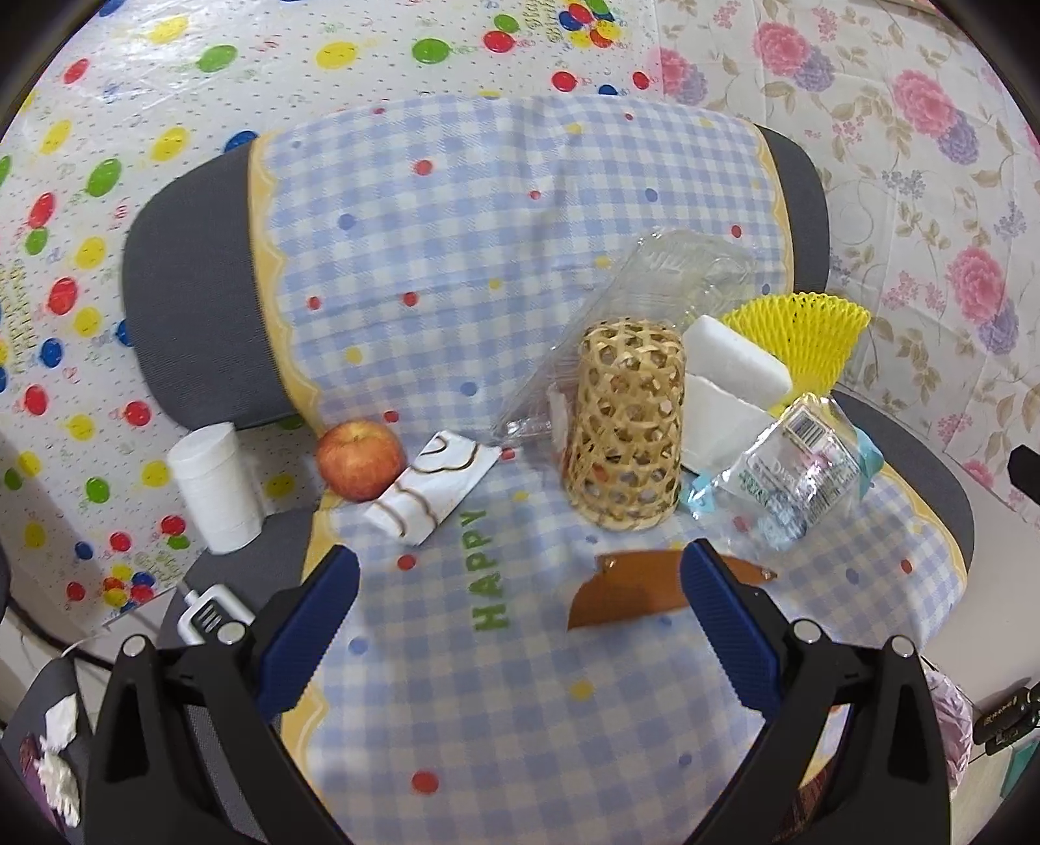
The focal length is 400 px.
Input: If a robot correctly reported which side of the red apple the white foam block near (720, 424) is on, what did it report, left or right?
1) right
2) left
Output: 1
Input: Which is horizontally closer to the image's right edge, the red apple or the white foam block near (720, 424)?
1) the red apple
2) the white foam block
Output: 2
